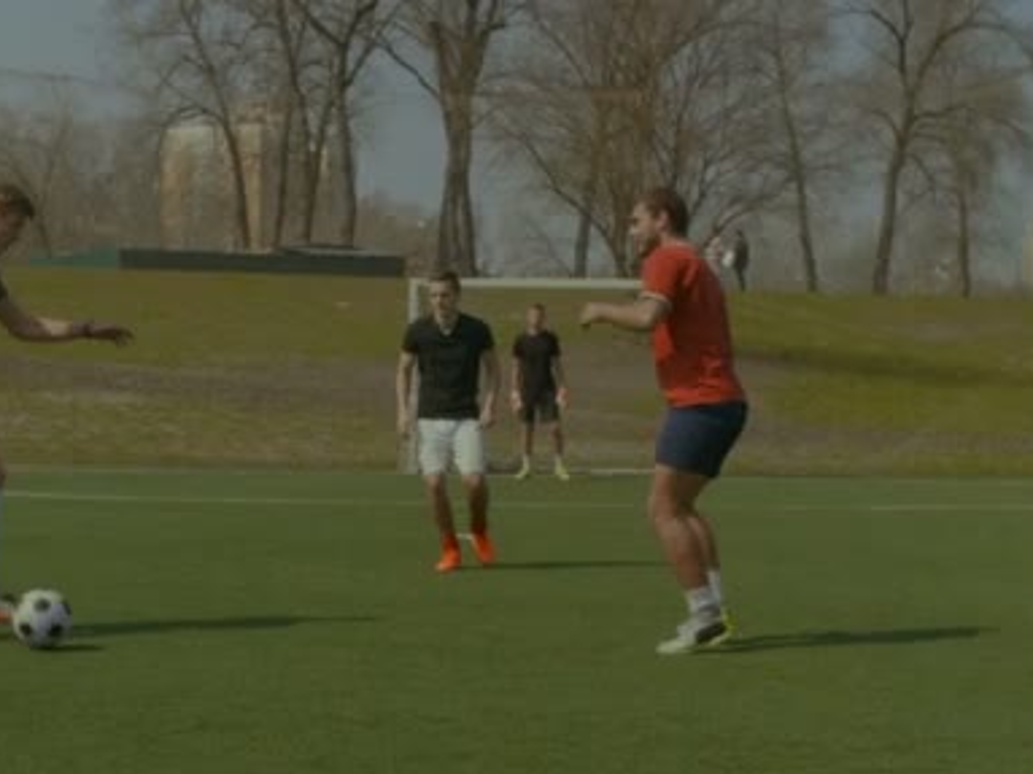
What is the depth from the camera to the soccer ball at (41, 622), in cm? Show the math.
Edge pixels: (40, 588), (40, 649)
Real size parallel to the image plane ≈ 25.8 cm
Apparent size = 649 − 588 = 61 px
Focal length ≈ 2220 px
Distance from the camera = focal length × real size / apparent size = 2220 × 25.8 / 61 = 939.0 cm
